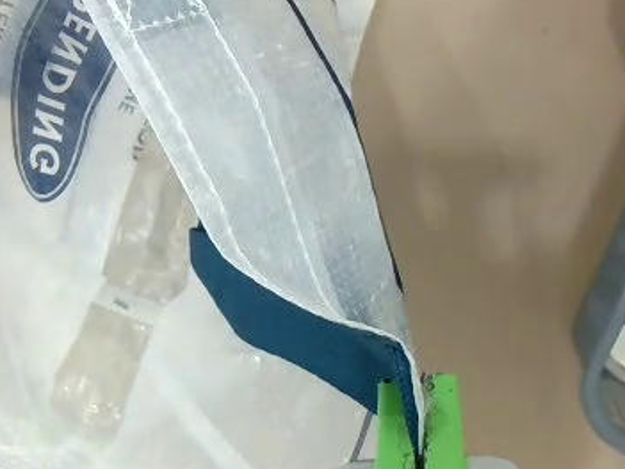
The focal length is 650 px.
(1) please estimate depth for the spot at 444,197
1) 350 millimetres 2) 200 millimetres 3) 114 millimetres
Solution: 1) 350 millimetres
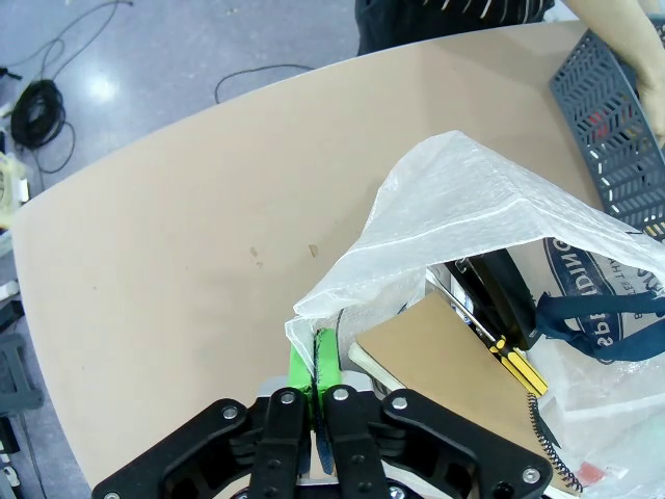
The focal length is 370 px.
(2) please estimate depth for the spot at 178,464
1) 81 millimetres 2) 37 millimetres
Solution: 1) 81 millimetres
